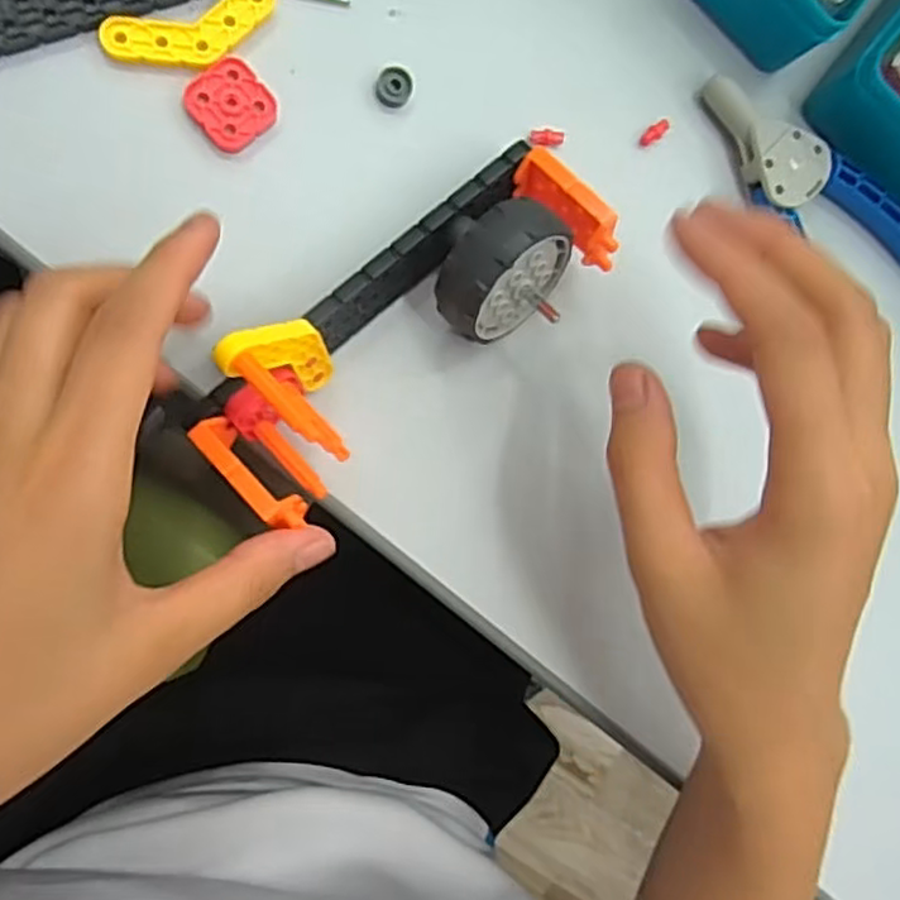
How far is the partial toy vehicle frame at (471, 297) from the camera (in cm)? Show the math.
Opposite edges: (214, 470), (577, 177)
Real size ≈ 15.4 cm
Size in pixels = √((577 − 214)² + (470 − 177)²) = 466 px
Focal length ≈ 810 px
Distance from the camera = focal length × real size / size in pixels = 810 × 15.4 / 466 = 26.8 cm
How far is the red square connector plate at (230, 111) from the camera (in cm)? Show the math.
Opposite edges: (201, 71), (257, 139)
Real size ≈ 3.0 cm
Size in pixels = √((257 − 201)² + (139 − 71)²) = 88 px
Distance from the camera = focal length × real size / size in pixels = 810 × 3.0 / 88 = 27.6 cm
